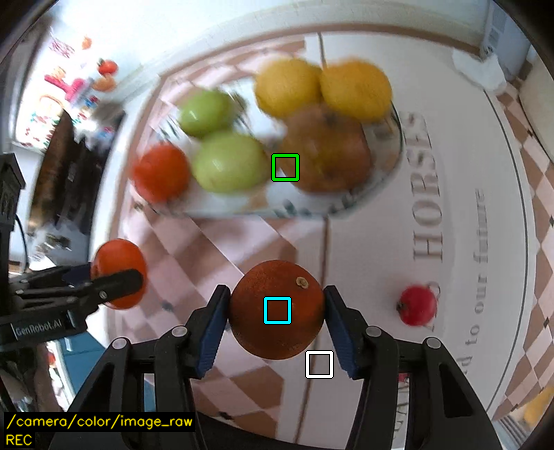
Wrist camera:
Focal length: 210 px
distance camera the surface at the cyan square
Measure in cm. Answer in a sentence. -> The picture puts the surface at the cyan square at a depth of 9 cm.
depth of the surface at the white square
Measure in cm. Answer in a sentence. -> The surface at the white square is at a depth of 16 cm.
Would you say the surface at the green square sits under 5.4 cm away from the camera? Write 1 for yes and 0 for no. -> 0
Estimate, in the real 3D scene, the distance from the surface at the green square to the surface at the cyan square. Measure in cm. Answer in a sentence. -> The segment joining the surface at the green square and the surface at the cyan square has a length of 9 cm.
